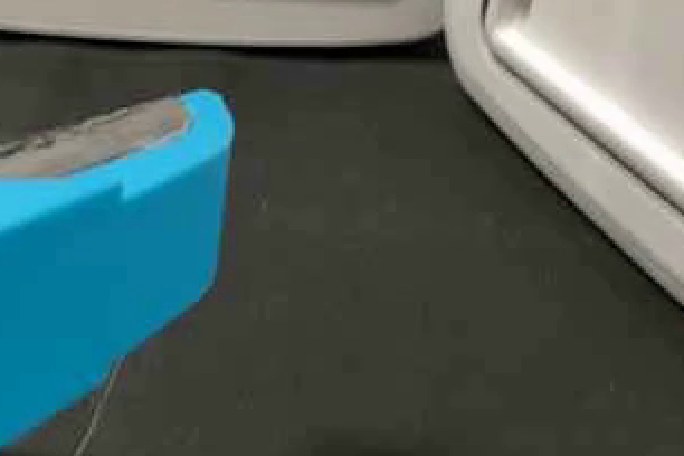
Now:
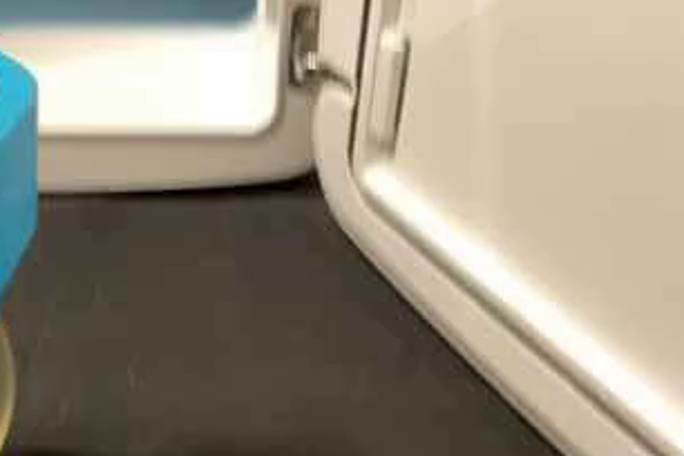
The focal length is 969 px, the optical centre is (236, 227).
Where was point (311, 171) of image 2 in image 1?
[440, 31]
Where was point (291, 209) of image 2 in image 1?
[419, 71]
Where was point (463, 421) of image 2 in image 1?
[582, 263]
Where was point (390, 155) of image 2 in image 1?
[524, 12]
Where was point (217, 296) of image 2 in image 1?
[345, 145]
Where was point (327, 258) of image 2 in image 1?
[451, 117]
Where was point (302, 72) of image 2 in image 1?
out of view
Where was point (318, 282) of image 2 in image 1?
[442, 139]
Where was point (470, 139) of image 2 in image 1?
out of view
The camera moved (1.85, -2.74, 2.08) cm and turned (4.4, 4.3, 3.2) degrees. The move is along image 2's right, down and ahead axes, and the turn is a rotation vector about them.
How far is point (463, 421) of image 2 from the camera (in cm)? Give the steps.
Same point in image 1: (582, 263)
Lens distortion: small
Corrected for the turn = (582, 263) rotated by (-4.4, -4.3, -3.2) degrees = (507, 319)
Parallax in y = 319 - 421 = -102 px
Pixels from centre = 319 - 227 = 92 px
Depth = (focal length * move down - pixels from centre * move ahead) / parallax = (969 * (-2.74) - 92 * 2.08) / (-102) = (-2655.06 - 191.36) / (-102) = -2846.42 / (-102) = 27.9 cm
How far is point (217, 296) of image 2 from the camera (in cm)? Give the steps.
Same point in image 1: (345, 145)
Lens distortion: small
Corrected for the turn = (345, 145) rotated by (-4.4, -4.3, -3.2) degrees = (269, 216)
Parallax in y = 216 - 296 = -80 px
Pixels from centre = 216 - 227 = -11 px
Depth = (focal length * move down - pixels from centre * move ahead) / parallax = (969 * (-2.74) - (-11) * 2.08) / (-80) = (-2655.06 - (-22.88)) / (-80) = -2632.18 / (-80) = 32.9 cm
